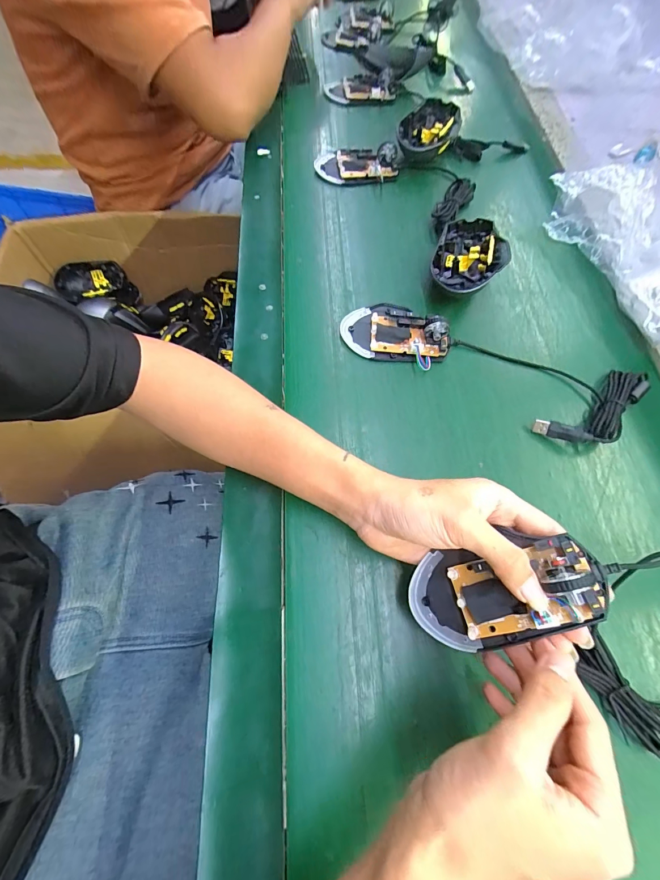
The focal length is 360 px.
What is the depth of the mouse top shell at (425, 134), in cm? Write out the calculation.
Opposite edges: (428, 98), (428, 162)
Actual span ≈ 9.0 cm
Span in pixels = 162 - 98 = 64 px
Distance from the camera = focal length · actual span / span in pixels = 360 · 9.0 / 64 = 50.6 cm
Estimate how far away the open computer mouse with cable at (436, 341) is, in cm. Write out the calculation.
Opposite edges: (338, 333), (624, 412)
Actual span ≈ 29.2 cm
Span in pixels = √((624 - 338)² + (412 - 333)²) = 297 px
Distance from the camera = focal length · actual span / span in pixels = 360 · 29.2 / 297 = 35.4 cm
